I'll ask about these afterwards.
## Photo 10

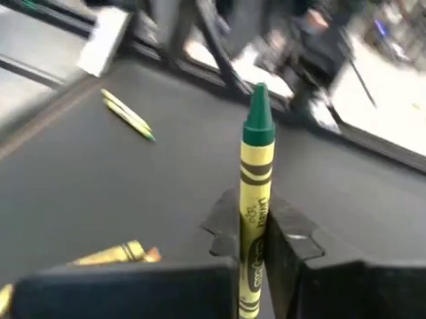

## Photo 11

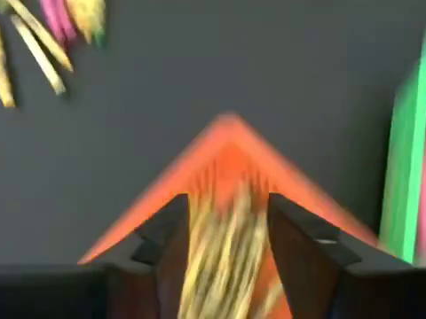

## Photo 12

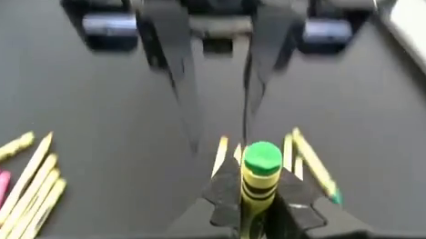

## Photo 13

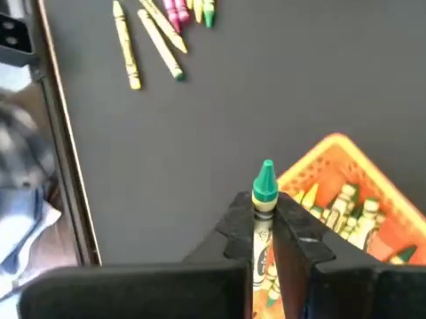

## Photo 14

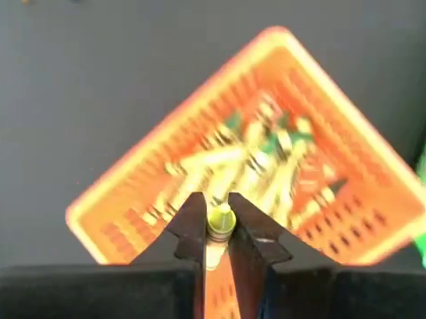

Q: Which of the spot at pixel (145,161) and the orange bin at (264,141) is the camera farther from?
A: The orange bin at (264,141)
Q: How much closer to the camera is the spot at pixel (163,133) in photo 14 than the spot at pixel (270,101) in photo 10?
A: 416 mm
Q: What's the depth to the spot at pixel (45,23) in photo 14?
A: Roughly 213 mm
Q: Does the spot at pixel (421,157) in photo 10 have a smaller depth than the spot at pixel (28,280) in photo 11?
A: No
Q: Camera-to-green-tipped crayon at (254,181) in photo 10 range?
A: Roughly 82 mm
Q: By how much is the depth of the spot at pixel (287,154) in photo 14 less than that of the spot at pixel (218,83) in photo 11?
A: 35 mm
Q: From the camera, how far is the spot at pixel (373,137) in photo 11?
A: Roughly 200 mm
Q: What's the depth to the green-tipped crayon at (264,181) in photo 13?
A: Roughly 87 mm
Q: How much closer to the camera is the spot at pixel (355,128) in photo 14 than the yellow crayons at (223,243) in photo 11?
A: 50 mm
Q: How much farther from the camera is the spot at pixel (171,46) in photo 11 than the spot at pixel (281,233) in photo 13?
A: 148 mm
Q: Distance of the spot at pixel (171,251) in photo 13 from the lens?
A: Roughly 276 mm
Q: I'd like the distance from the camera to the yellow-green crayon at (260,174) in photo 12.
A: Roughly 77 mm
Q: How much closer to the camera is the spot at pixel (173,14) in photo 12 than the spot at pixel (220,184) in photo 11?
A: 41 mm
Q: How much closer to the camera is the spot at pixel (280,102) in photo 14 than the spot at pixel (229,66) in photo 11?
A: 37 mm
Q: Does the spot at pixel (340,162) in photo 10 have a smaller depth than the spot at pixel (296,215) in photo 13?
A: No
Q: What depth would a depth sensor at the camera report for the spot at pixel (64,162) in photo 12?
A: Roughly 291 mm
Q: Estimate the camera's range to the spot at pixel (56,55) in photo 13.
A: Roughly 348 mm
